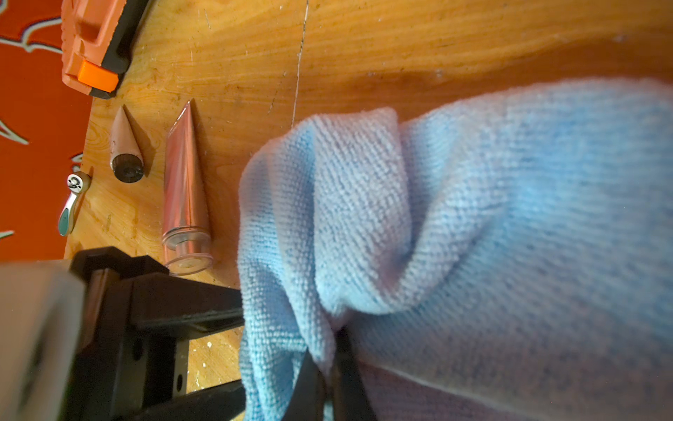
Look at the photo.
Measured from the camera, the closer of pixel column 392, row 33 and pixel column 575, row 40 is pixel column 575, row 40.
Measured from the camera, the closer of pixel column 281, row 53 and pixel column 308, row 383 is pixel column 308, row 383.
The estimated depth of pixel column 351, row 255 from the camera is 75 mm.
The camera is separated from pixel column 56, row 359 by 80 mm.
